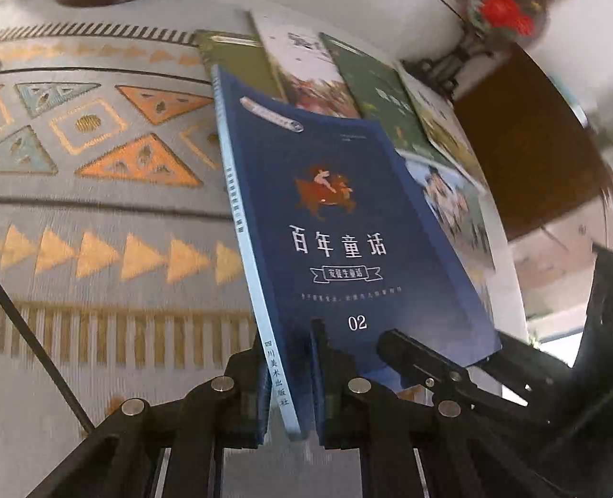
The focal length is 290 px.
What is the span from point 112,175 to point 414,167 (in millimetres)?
287

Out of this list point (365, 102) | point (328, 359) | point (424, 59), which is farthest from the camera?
point (424, 59)

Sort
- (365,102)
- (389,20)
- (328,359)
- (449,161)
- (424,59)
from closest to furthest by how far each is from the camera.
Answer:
(328,359) < (365,102) < (449,161) < (389,20) < (424,59)

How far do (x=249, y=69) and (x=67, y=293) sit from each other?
0.233 metres

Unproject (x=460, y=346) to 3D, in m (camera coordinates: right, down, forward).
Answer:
(0.094, 0.058, 0.153)

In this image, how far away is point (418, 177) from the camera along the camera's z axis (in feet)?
0.967

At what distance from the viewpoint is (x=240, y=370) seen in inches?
3.37

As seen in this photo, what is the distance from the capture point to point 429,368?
0.376 feet

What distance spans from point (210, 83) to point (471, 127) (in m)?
0.573

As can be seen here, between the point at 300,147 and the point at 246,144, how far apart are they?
0.041 metres

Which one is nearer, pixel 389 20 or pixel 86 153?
pixel 86 153

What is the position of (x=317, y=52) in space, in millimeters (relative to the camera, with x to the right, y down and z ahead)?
(16, -239, 299)

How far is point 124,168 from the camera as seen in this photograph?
14.8 cm

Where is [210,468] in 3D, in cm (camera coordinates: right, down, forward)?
(-2.0, 4.7, 4.8)

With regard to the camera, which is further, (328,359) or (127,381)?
(127,381)

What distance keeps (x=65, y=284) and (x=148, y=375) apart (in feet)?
0.209

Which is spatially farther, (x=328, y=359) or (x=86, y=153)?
(x=86, y=153)

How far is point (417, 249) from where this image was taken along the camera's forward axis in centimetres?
18.9

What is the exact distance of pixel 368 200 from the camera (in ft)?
0.646

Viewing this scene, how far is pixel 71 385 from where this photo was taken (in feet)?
0.313

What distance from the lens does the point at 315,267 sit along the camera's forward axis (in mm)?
159

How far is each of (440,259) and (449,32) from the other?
1.681ft

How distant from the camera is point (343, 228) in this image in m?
0.179
